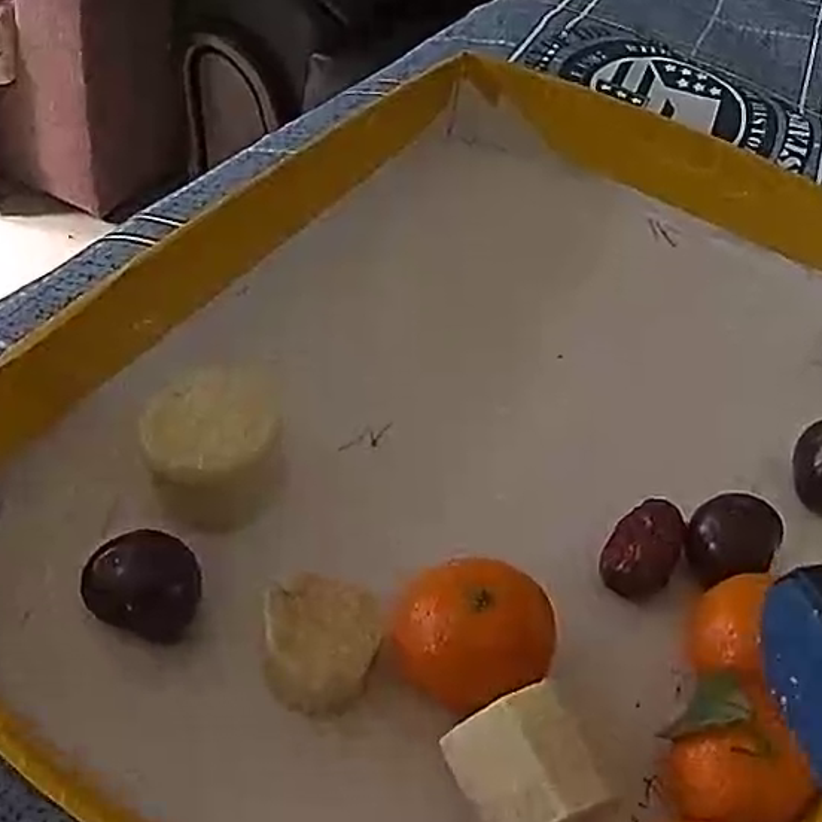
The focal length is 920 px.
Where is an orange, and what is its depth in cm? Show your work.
Location: (475, 627)
Opposite edges: (398, 666), (545, 594)
Apparent size = √((545 − 398)² + (666 − 594)²) = 164 px
Real size ≈ 3.8 cm
Distance = focal length × real size ÷ apparent size = 920 × 3.8 ÷ 164 = 21.3 cm
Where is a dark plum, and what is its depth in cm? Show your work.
Location: (145, 574)
Opposite edges: (90, 557), (199, 606)
Apparent size = √((199 − 90)² + (606 − 557)²) = 120 px
Real size ≈ 2.9 cm
Distance = focal length × real size ÷ apparent size = 920 × 2.9 ÷ 120 = 22.2 cm
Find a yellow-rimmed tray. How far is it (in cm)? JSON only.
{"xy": [526, 304], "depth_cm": 32.7}
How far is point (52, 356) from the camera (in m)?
0.244
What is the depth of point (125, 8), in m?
1.367
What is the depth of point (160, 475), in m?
0.230
